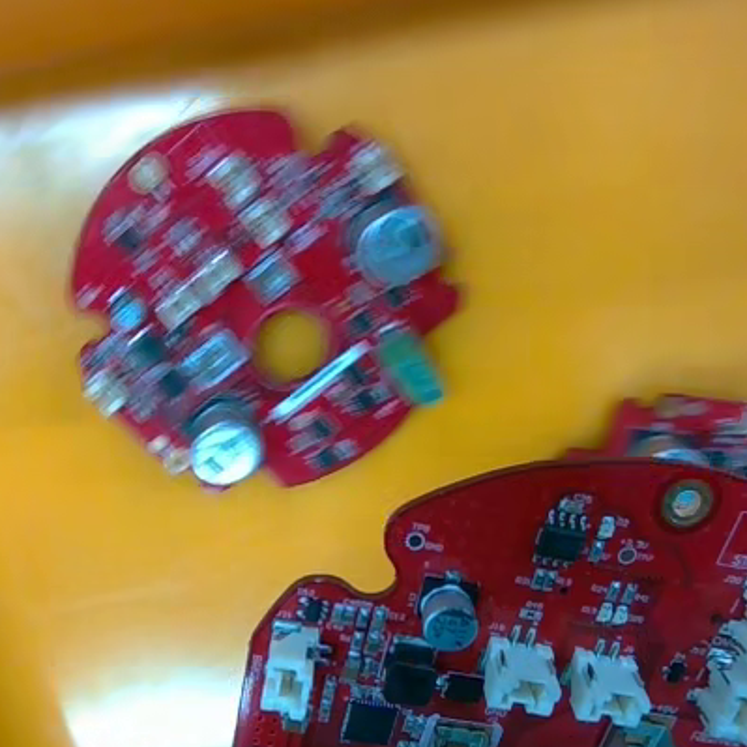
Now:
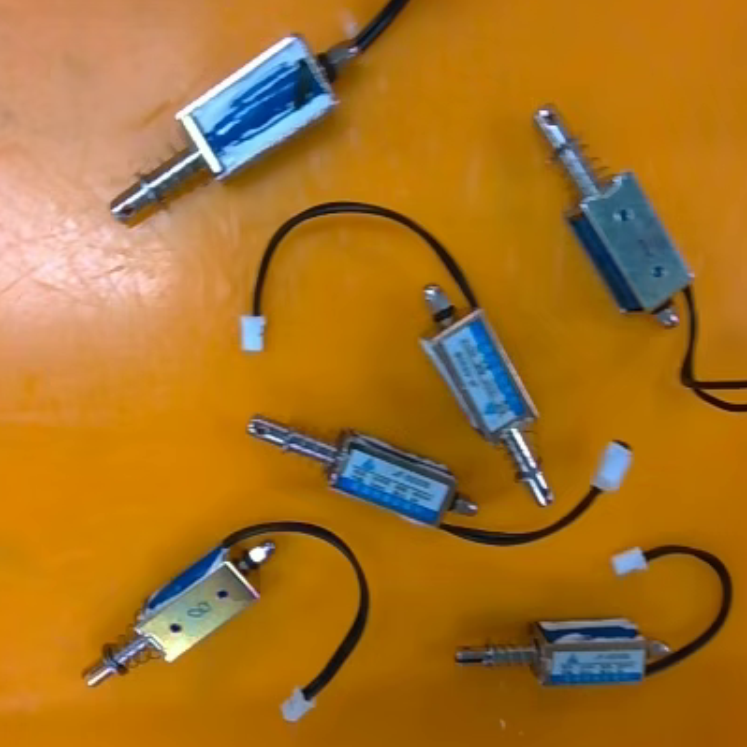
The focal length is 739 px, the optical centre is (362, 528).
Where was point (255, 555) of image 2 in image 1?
out of view
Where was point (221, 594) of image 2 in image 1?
out of view
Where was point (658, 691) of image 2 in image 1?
out of view
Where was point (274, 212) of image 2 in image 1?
out of view
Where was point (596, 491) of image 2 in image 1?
out of view
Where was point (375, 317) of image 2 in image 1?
out of view
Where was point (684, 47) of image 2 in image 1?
out of view
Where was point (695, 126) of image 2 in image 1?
out of view
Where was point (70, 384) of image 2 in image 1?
out of view
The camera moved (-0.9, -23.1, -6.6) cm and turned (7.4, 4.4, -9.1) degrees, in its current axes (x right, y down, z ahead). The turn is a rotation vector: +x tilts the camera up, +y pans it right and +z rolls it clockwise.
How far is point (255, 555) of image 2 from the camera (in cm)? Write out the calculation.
Match in image 1: out of view, so can't triangulate
Depth by eye ≈ 19.1 cm
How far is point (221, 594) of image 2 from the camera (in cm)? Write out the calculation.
Match in image 1: out of view, so can't triangulate
Depth by eye ≈ 18.4 cm
